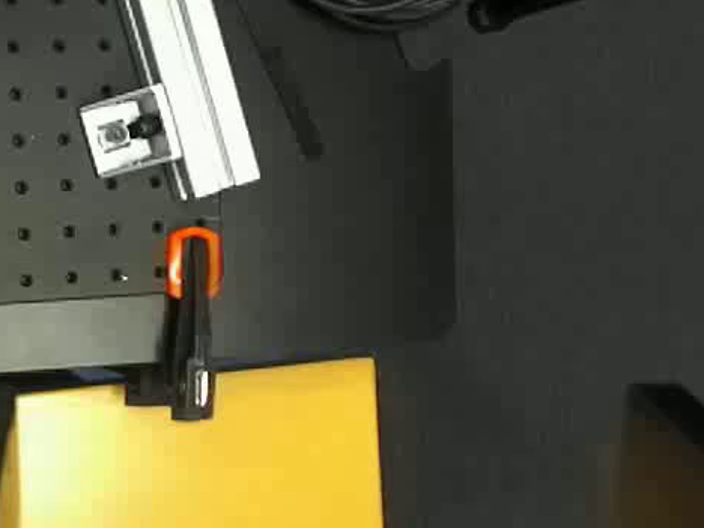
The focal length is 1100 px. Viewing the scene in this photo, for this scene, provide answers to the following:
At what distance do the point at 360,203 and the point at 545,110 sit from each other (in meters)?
1.124

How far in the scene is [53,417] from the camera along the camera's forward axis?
0.685m

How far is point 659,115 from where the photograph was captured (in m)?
1.919

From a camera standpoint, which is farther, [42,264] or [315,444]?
[315,444]

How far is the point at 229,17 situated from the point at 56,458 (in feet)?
1.007

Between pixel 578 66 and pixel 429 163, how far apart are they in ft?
3.722

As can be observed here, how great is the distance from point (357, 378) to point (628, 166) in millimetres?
1225

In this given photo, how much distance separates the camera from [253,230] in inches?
28.84

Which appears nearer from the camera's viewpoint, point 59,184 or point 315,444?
point 59,184

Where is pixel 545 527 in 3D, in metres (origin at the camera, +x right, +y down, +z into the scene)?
(0.301, 0.424, 1.847)

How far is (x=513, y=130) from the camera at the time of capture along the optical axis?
181.2 cm

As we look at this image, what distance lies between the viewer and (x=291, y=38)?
0.741 metres

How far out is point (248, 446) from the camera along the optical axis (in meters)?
0.742

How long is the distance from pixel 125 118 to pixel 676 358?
4.730 feet

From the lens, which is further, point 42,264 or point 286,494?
point 286,494

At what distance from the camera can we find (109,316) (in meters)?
0.691

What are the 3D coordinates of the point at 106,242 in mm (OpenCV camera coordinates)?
(-155, -14, 686)

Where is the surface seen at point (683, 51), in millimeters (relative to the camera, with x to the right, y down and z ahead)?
(517, -338, 1936)

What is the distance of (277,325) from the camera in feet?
2.433

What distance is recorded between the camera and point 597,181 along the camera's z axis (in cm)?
187.4

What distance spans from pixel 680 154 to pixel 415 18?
50.16 inches
